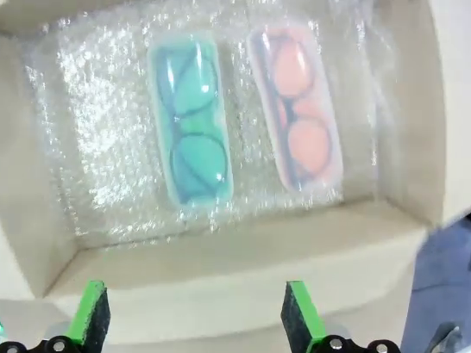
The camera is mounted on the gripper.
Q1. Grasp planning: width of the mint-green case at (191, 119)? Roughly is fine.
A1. 6 centimeters

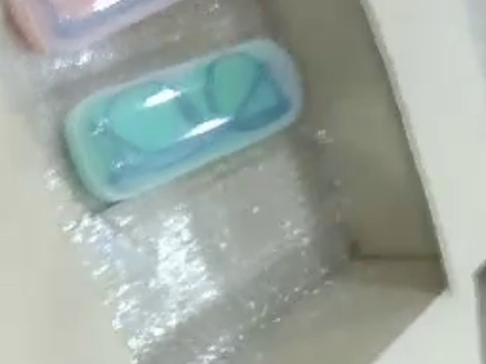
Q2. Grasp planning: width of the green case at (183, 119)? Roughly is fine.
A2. 6 centimeters

